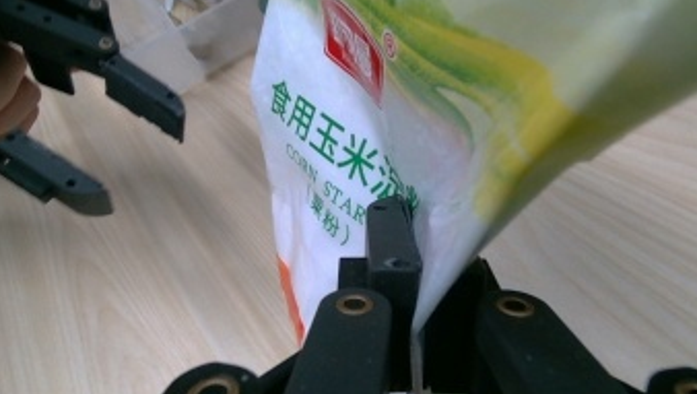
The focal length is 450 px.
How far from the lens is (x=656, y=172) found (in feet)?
0.735

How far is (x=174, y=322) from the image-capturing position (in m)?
0.232

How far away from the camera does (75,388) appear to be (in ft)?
0.724

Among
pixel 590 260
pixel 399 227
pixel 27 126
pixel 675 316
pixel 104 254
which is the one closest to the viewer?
pixel 399 227

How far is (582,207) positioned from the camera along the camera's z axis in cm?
22.1

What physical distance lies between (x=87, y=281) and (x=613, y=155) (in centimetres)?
30.2

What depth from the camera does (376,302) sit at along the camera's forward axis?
7.0 cm

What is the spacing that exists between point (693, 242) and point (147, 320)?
0.268m

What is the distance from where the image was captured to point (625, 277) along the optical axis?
0.194 metres

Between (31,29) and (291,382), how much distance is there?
0.693ft

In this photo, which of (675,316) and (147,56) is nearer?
(675,316)

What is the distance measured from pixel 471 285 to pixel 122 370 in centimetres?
20.7

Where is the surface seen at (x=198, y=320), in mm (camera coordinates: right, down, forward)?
(-76, 63, 229)

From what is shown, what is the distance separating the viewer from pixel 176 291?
0.798 ft

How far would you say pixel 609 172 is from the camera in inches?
9.06

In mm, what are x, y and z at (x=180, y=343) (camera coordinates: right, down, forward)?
(-83, 72, 223)

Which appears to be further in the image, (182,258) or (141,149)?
(141,149)

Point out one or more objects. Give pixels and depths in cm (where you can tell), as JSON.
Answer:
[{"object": "corn starch bag", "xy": [370, 145], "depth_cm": 12.0}, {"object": "clear plastic box", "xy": [198, 38]}]
